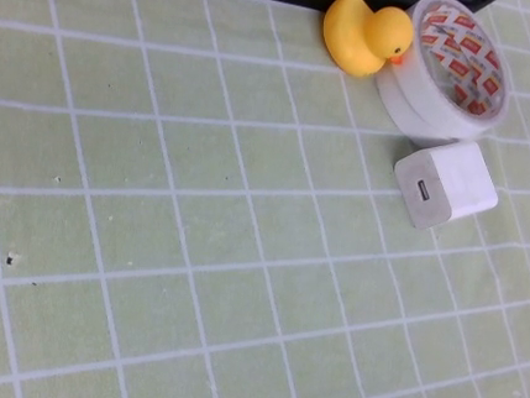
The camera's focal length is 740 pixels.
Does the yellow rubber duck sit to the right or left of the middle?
right
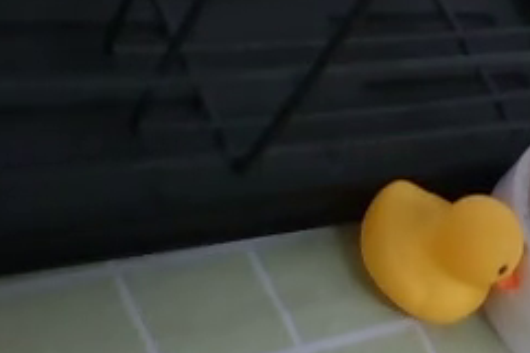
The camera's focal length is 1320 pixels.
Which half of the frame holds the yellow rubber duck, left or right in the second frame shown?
right
